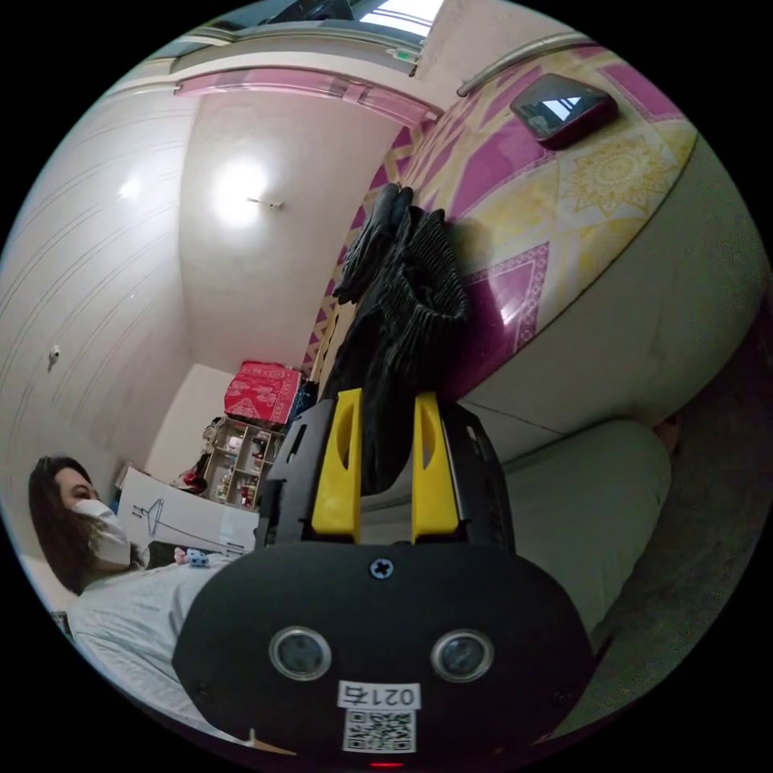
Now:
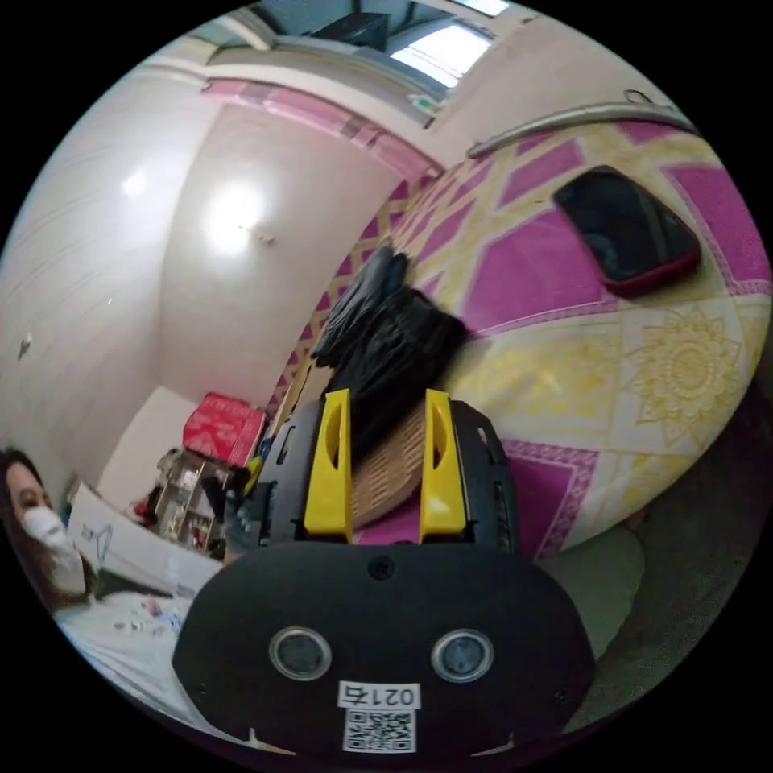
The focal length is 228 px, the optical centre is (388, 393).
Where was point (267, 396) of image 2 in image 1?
[301, 355]
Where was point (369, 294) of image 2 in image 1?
[377, 221]
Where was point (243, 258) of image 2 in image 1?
[256, 228]
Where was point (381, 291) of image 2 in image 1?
[388, 218]
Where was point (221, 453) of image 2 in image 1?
[262, 414]
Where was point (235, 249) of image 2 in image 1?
[247, 221]
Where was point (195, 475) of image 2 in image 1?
[240, 439]
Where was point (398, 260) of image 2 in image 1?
[404, 193]
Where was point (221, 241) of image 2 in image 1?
[231, 217]
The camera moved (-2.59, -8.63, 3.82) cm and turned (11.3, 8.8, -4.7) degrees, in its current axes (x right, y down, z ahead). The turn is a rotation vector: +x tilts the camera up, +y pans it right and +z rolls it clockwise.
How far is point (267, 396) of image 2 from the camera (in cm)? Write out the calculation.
Match in image 1: (301, 355)
Lens distortion: too large to triangulate
Depth: about 280.1 cm
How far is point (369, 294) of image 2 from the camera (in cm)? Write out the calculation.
Match in image 1: (377, 221)
Lens distortion: too large to triangulate
Depth: about 43.7 cm
